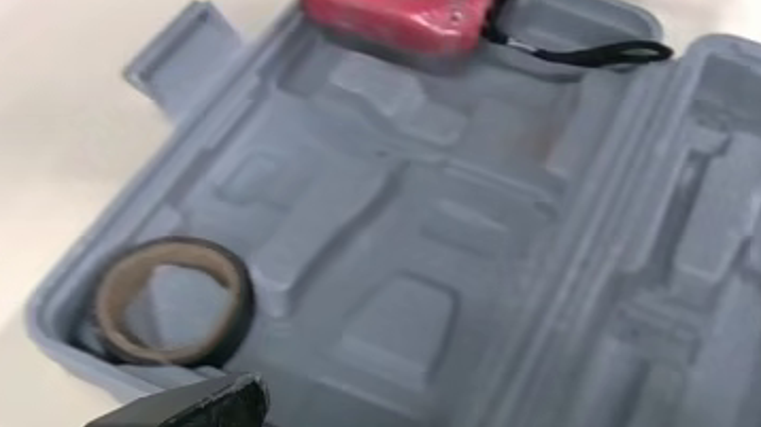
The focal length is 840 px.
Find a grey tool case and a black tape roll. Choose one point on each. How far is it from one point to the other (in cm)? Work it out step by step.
Grey tool case: pixel (528, 264), depth ≈ 24.2 cm
Black tape roll: pixel (126, 275), depth ≈ 22.9 cm
Gap in the image plane ≈ 11.1 cm
Depth gap = 24.2 - 22.9 = 1.3 cm
Total distance = √(gap in the image plane² + depth gap²) = √(11.1² + 1.3²) = 11.2 cm
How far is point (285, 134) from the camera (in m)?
0.265
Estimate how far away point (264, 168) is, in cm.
25.7
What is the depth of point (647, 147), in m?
0.257
